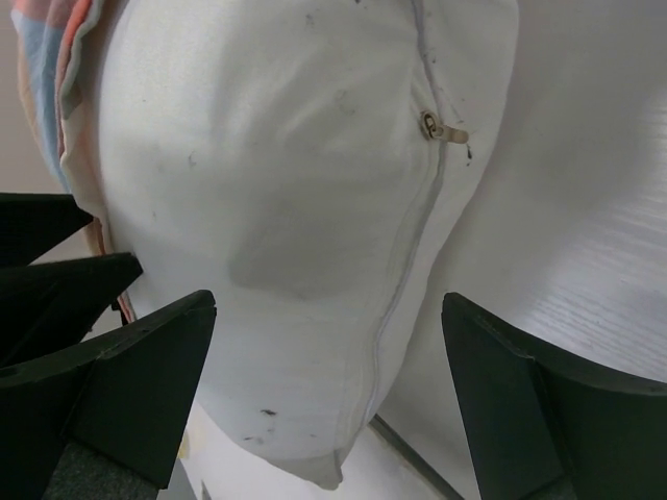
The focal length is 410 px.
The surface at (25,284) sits 171 millimetres from the camera.
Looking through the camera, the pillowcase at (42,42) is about 186 millimetres away.
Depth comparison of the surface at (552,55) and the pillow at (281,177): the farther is the surface at (552,55).
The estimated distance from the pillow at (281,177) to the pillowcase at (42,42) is 144 millimetres.
